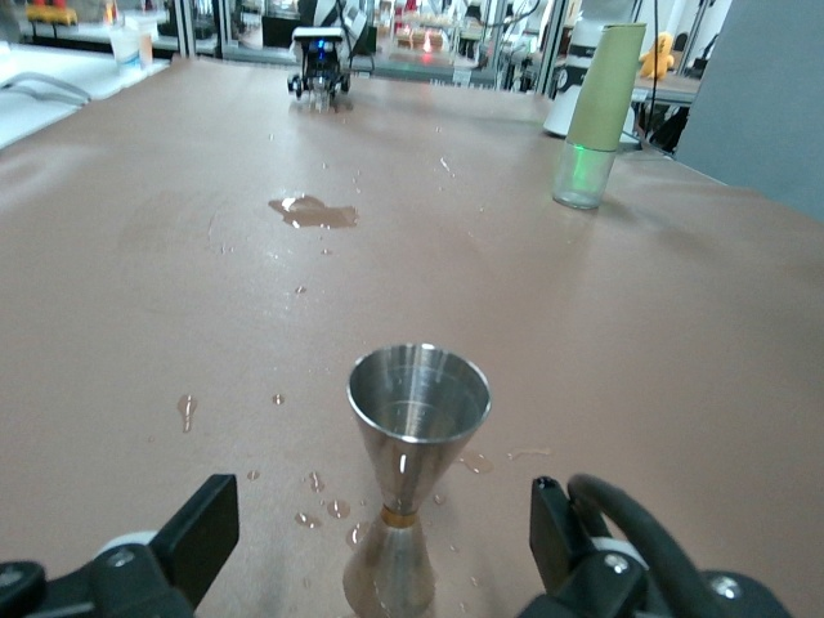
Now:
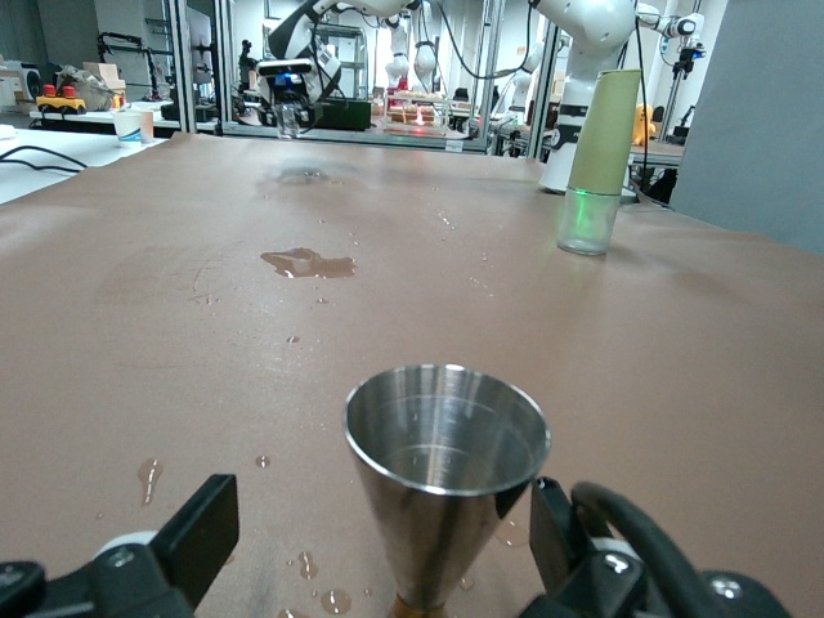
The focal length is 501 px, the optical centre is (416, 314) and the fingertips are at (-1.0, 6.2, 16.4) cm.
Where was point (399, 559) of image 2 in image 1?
[384, 480]
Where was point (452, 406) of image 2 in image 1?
[426, 374]
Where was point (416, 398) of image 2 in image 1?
[400, 368]
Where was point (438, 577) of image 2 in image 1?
[412, 493]
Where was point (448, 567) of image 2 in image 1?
[419, 487]
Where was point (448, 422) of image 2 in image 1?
[422, 385]
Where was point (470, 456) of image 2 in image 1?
[438, 410]
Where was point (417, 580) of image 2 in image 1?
[397, 494]
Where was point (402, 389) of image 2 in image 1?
[389, 362]
